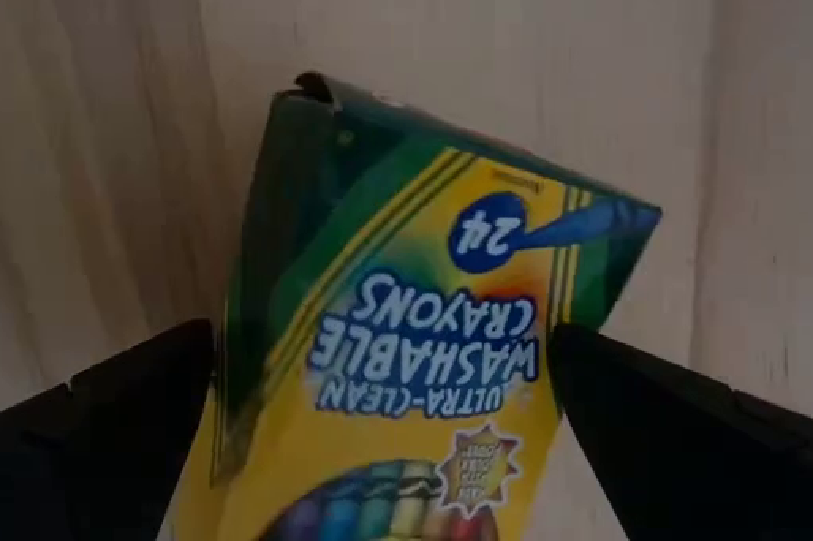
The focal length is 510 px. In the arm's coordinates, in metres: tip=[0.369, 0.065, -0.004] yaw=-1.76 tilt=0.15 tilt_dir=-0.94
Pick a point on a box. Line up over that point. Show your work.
Box: at (423, 366)
Going straight down, the gripper lands at: (394, 350)
Gap right in the picture ~ 0.002 m
Gap up in the picture ~ 0.005 m (measured parallel to the ground, though from here the point appears below the landing spot)
Picture right, in the arm's axes = (cos(yaw), sin(yaw)) = (cos(-1.76), sin(-1.76)) = (-0.188, -0.982)
Picture up, in the arm's axes = (-sin(yaw), cos(yaw)) = (0.982, -0.188)
Move = gap right * picture right + gap up * picture up = 0.002 * (-0.188, -0.982) + 0.005 * (0.982, -0.188) = (0.005, -0.003) m
Target = tip + move = (0.369, 0.065) + (0.005, -0.003) = (0.374, 0.062) m
Length of the move = sqrt(0.005**2 + (-0.003)**2) = 0.006 m
Lined up already (within 0.02 m)? 0.006 < 0.02, so yes
